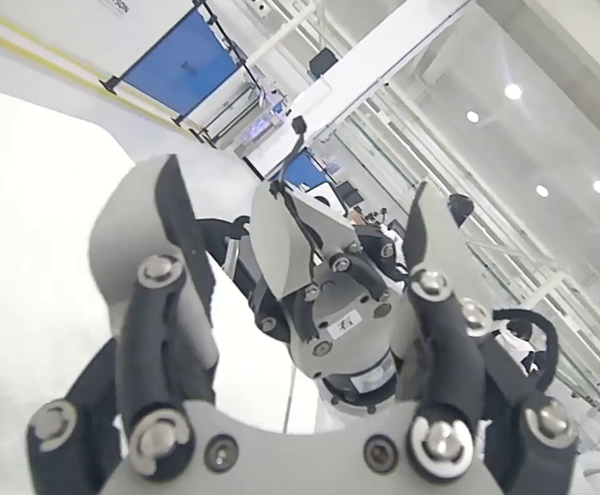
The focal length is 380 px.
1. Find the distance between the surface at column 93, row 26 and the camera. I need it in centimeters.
238.0 cm
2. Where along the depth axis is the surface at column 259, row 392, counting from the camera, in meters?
0.499 m
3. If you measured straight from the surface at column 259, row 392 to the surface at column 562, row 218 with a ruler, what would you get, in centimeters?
590.6 cm
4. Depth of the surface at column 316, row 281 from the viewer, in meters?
0.201 m
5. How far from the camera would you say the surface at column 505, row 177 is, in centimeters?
536.7 cm
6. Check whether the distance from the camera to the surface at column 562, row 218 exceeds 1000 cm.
No
